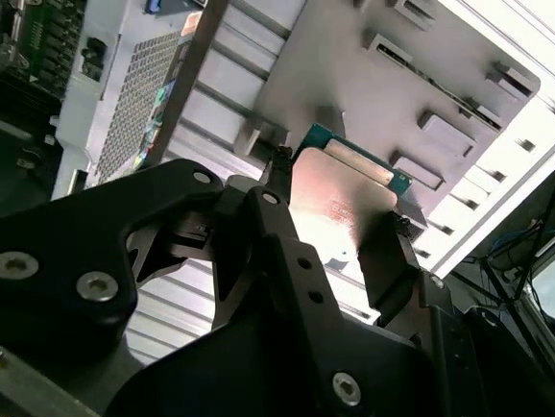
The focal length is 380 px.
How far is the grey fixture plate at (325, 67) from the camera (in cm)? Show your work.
Physical size ≈ 21.5 cm
Opposite edges: (290, 36), (493, 140)
Size in pixels = √((493 − 290)² + (140 − 36)²) = 228 px
Depth = focal length × physical size / size in pixels = 380 × 21.5 / 228 = 35.8 cm
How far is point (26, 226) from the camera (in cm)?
6.6
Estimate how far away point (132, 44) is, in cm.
19.9
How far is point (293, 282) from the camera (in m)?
0.08
